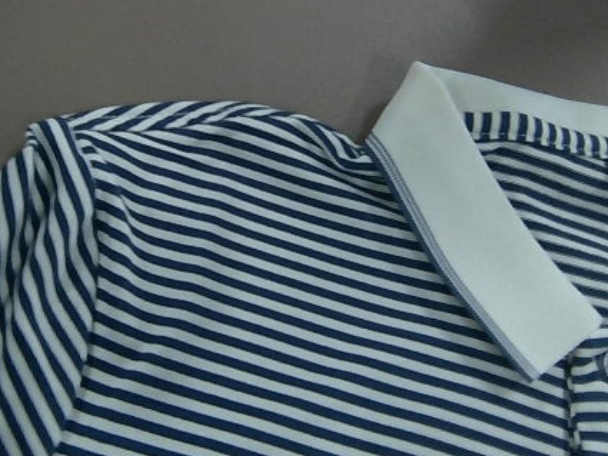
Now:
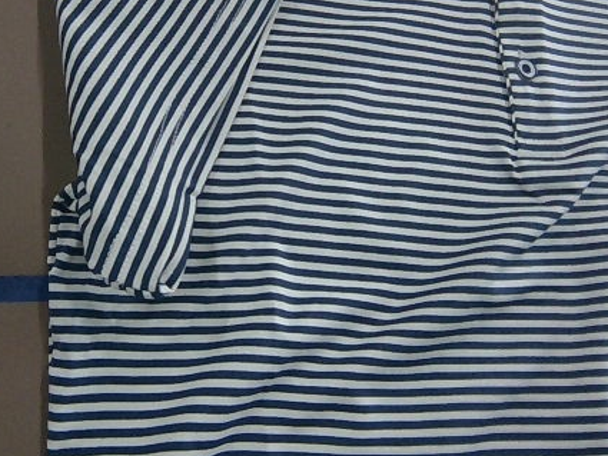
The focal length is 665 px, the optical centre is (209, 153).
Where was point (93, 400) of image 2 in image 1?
out of view
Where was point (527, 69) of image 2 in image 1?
out of view
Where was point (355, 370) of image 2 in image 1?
out of view
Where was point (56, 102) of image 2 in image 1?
out of view
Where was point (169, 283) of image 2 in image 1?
out of view
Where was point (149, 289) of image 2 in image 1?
out of view
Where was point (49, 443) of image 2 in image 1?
out of view
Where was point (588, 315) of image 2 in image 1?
out of view
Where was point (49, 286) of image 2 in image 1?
out of view
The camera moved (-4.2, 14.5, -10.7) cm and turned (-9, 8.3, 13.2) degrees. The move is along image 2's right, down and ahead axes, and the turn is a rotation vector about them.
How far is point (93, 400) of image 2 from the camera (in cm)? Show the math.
In image 1: out of view, so can't triangulate
Estimated depth: about 24.8 cm
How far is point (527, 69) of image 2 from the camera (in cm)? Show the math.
In image 1: out of view, so can't triangulate
Estimated depth: about 33.3 cm
